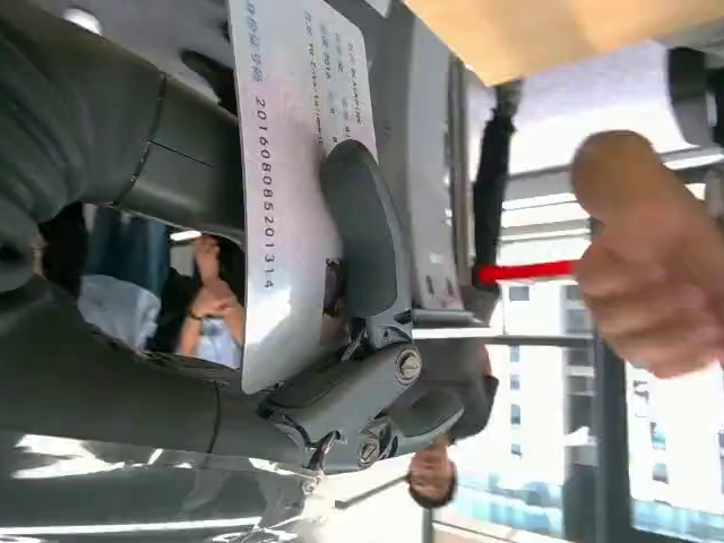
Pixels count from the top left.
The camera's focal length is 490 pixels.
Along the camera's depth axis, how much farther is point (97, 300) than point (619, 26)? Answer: 1.61 m
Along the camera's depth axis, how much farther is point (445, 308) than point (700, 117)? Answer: 0.49 m
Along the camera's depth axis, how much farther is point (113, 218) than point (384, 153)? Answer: 0.85 m
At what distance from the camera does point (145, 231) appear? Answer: 2.15 m
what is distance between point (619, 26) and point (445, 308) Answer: 0.91 m
